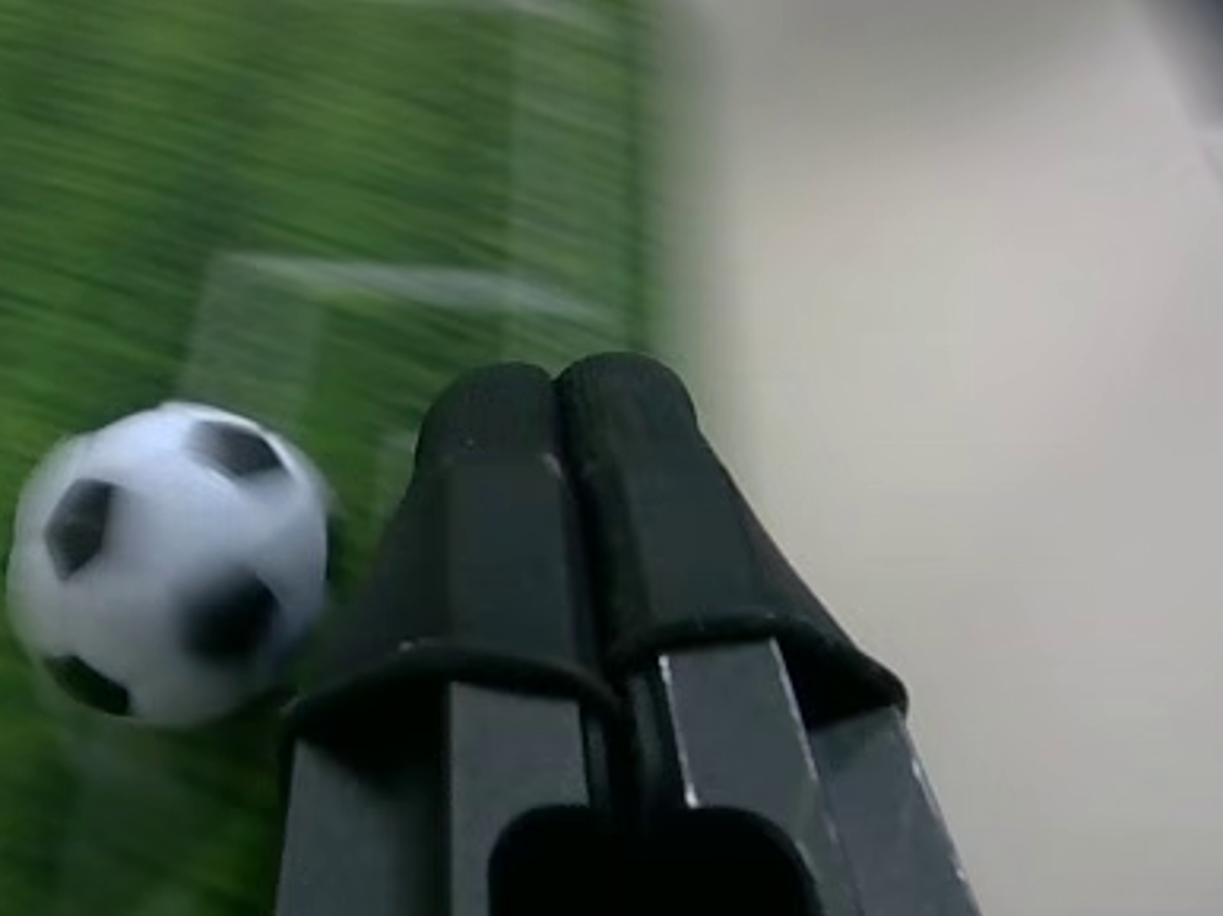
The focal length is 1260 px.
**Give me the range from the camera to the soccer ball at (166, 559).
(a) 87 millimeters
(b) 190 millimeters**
a

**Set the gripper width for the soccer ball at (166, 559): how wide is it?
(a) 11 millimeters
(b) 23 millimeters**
b

